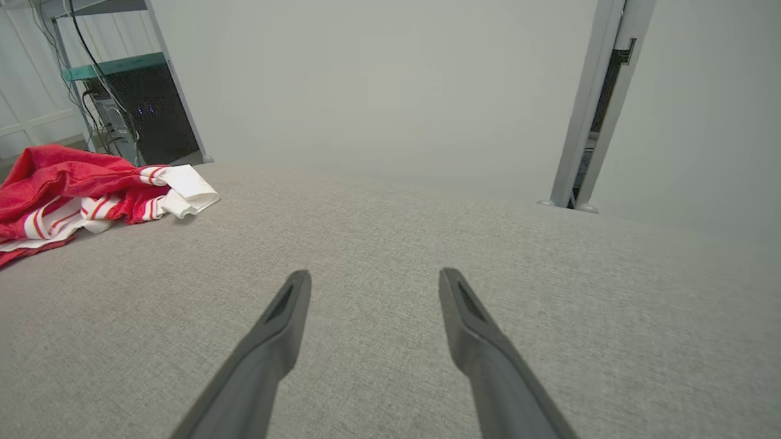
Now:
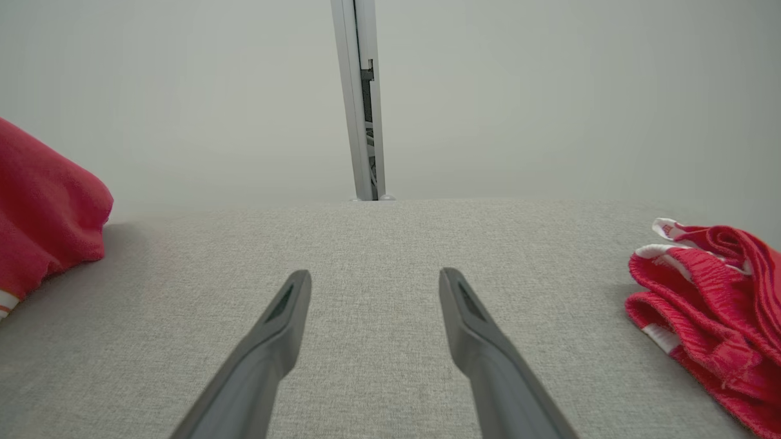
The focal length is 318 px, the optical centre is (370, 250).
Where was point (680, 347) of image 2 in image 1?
out of view
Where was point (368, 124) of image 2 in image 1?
[598, 115]
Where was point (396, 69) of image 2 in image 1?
[666, 54]
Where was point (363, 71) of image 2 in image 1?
[616, 52]
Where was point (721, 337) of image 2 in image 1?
out of view
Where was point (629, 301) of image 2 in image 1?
out of view
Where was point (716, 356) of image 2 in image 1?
out of view
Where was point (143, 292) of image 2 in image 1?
[385, 278]
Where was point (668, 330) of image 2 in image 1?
out of view
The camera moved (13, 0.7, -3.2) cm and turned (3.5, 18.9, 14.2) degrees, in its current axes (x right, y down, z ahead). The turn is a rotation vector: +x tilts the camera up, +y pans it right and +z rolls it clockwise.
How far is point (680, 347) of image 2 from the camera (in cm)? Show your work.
In image 1: out of view, so can't triangulate
Depth by eye ~ 17.9 cm
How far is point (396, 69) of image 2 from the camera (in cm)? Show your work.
In image 1: (666, 54)
Lens distortion: too large to triangulate
Depth by eye ~ 56.8 cm
